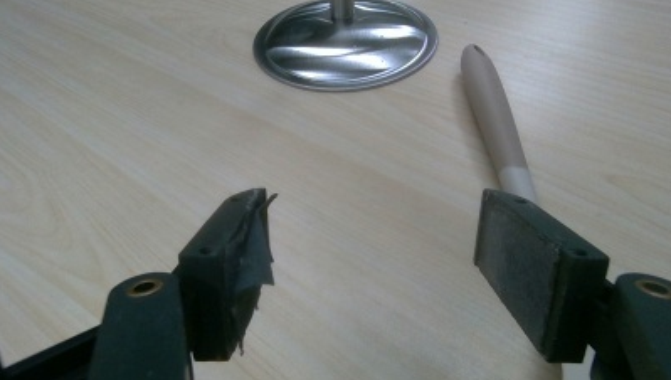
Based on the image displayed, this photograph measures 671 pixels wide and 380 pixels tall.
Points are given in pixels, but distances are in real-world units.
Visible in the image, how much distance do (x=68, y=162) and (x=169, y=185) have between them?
2.96 inches

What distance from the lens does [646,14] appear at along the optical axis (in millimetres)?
295

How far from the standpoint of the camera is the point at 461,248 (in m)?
0.17

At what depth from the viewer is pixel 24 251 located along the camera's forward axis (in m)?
0.19

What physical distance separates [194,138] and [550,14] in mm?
304

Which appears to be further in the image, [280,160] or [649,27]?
[649,27]

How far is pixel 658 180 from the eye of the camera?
19.0cm

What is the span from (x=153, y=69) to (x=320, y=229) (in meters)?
0.20

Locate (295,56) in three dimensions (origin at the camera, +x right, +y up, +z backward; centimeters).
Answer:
(-3.0, 10.1, -27.6)

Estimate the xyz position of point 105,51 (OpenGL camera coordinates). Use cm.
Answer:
(-19.6, 11.8, -31.0)

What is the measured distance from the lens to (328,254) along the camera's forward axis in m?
0.17

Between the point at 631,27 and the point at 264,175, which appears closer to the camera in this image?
the point at 264,175

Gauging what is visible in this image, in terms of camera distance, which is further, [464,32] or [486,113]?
[464,32]

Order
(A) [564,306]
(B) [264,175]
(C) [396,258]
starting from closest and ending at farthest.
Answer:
(A) [564,306]
(C) [396,258]
(B) [264,175]

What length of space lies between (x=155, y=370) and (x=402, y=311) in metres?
0.12

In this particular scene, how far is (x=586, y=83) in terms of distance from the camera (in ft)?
0.80

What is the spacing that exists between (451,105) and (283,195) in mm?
126

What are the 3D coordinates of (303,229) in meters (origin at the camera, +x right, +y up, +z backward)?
(-0.016, -0.020, -0.185)

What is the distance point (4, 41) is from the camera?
0.33 m

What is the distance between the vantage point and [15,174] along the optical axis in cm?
22.5

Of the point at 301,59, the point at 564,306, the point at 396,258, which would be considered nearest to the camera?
the point at 564,306

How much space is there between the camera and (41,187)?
0.22 meters

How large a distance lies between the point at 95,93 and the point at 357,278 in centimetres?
24.4
